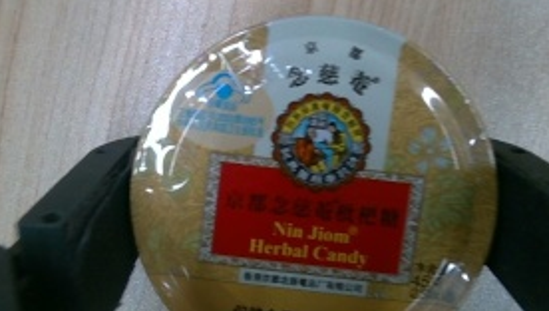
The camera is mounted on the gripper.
Q: Is the point at (166, 12) nearer the camera than the point at (285, 160) is? Return a boolean.
A: False
Q: If I'm looking through this camera, how far away is the point at (538, 286)? Round it.
A: 7 centimeters
Q: How far is the point at (273, 134) from me, looking through this camera? Round it.
A: 7 centimeters
Q: The point at (166, 12) to the point at (273, 134), how far? Round it.
A: 5 centimeters
Q: Tell me if the point at (243, 108) is nearer to the camera than 5 centimeters. Return a boolean.
A: False
